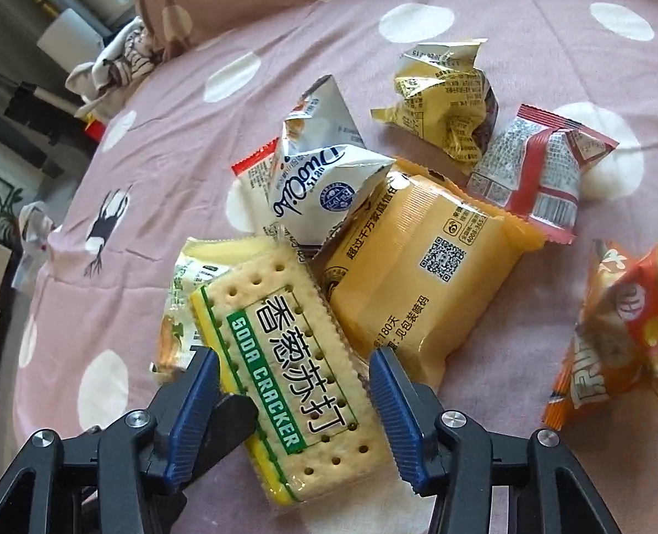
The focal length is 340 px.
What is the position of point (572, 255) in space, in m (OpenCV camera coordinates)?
(0.109, -0.005, 0.123)

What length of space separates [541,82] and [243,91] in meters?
0.250

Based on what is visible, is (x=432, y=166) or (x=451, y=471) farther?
(x=432, y=166)

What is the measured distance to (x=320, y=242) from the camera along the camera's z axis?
0.450ft

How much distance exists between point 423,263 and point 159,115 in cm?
36.2

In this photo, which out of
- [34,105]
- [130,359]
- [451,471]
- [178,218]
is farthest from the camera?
[34,105]

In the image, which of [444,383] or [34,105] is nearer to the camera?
[444,383]

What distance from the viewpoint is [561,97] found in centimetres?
15.3

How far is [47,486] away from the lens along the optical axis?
4.1 centimetres

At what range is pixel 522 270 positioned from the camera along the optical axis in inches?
5.15

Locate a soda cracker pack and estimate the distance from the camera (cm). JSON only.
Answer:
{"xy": [297, 374], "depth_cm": 12.1}

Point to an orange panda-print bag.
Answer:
[654,319]

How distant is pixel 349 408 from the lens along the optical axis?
0.379ft

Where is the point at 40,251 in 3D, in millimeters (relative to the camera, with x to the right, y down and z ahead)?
(-706, -40, 615)

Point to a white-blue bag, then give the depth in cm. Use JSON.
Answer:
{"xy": [330, 193], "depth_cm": 12.8}

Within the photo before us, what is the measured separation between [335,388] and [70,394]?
0.806ft

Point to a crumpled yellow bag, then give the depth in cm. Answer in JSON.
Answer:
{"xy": [445, 105], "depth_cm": 13.6}

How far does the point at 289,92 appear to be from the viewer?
248 mm

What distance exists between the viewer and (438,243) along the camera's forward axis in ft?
0.403

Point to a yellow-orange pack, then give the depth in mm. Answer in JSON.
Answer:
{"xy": [418, 270], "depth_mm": 123}

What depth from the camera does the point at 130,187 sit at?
294mm

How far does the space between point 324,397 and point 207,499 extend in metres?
0.095

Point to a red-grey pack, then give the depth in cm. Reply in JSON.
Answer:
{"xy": [539, 165], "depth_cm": 12.9}
